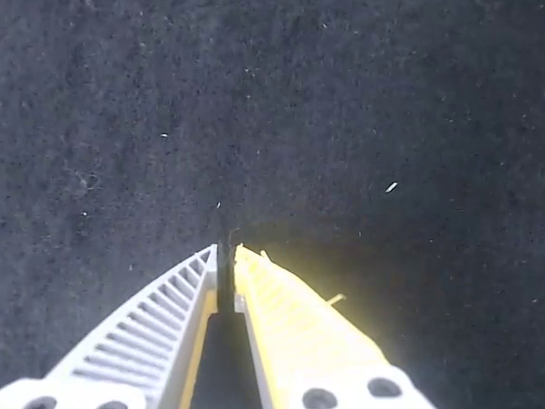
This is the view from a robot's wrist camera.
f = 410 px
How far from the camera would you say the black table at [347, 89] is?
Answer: Approx. 14.1 centimetres
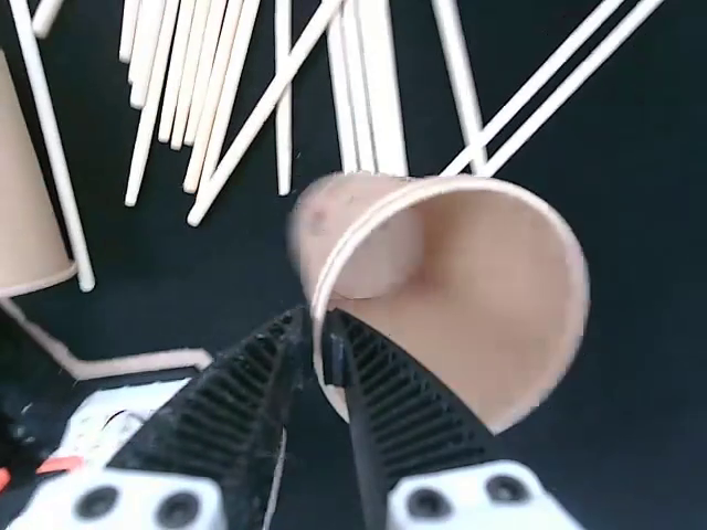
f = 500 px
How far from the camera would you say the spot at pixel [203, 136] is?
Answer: Approx. 21.6 centimetres
